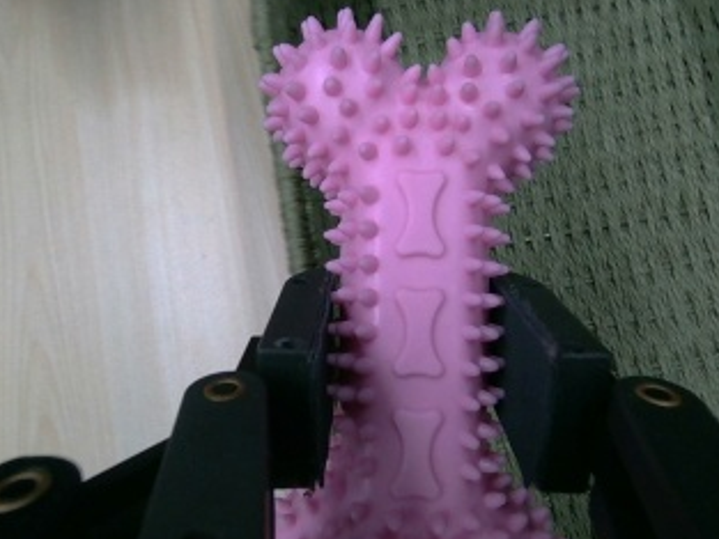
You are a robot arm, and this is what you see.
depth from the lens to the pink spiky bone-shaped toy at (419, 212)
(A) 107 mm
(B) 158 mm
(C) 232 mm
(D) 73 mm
(D) 73 mm

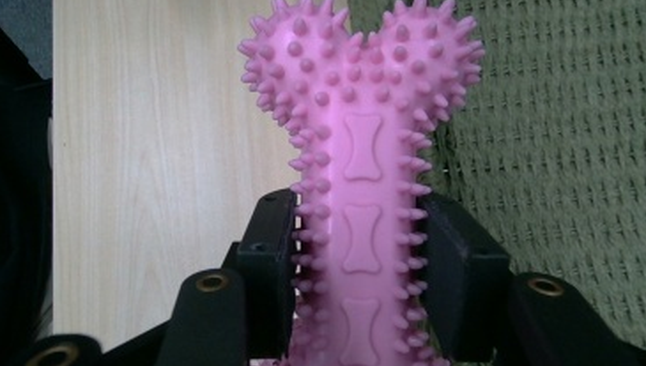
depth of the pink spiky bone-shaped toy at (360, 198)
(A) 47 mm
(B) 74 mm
(B) 74 mm

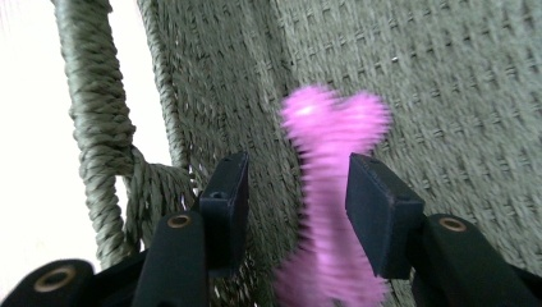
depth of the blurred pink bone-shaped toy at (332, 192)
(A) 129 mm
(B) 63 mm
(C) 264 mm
(A) 129 mm

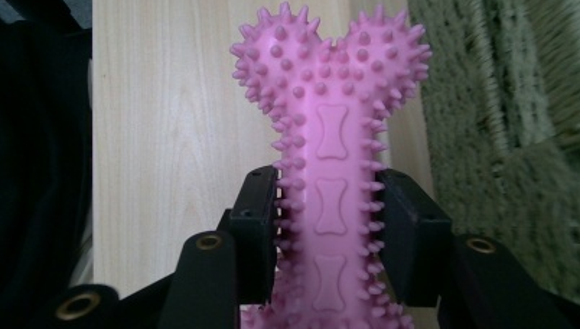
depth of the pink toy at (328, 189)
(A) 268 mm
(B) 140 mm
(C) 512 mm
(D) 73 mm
(D) 73 mm

